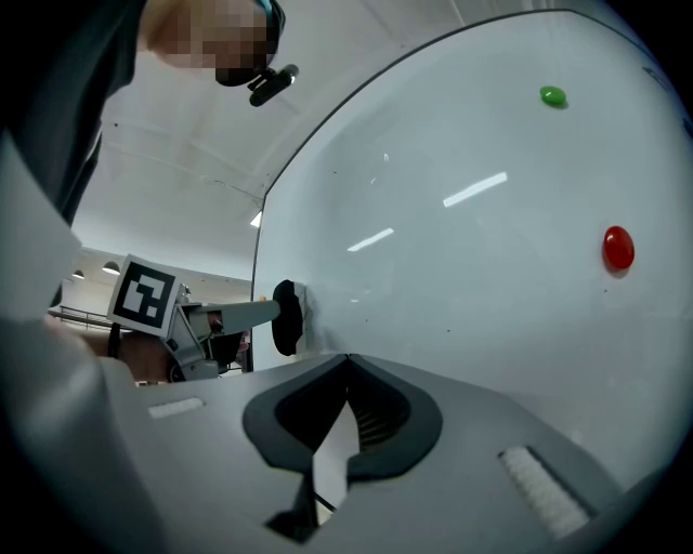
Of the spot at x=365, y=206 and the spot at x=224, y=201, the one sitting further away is the spot at x=224, y=201.
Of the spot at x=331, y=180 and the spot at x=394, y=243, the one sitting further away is the spot at x=331, y=180.
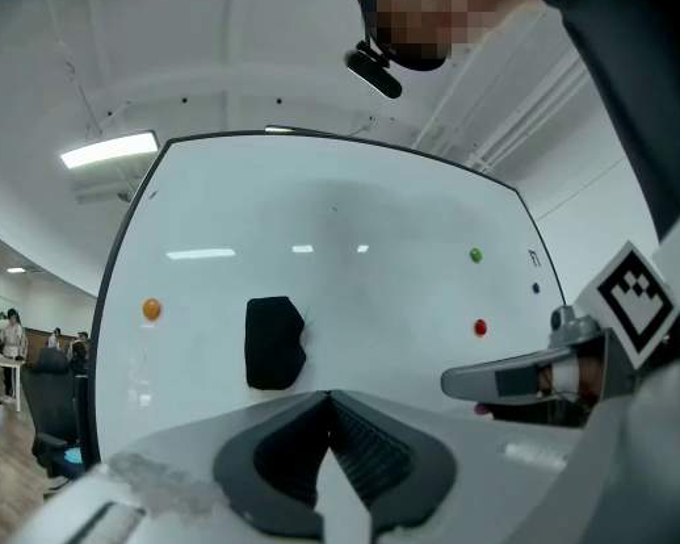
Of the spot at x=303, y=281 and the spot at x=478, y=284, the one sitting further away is the spot at x=478, y=284.
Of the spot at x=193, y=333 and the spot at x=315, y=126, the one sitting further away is the spot at x=315, y=126.
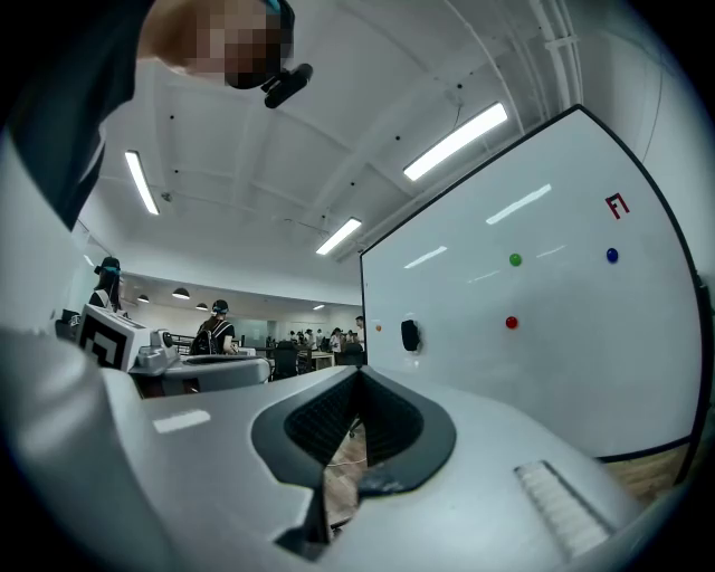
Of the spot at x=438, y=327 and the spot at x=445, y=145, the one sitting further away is the spot at x=445, y=145.
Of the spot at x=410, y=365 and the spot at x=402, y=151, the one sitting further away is the spot at x=402, y=151.
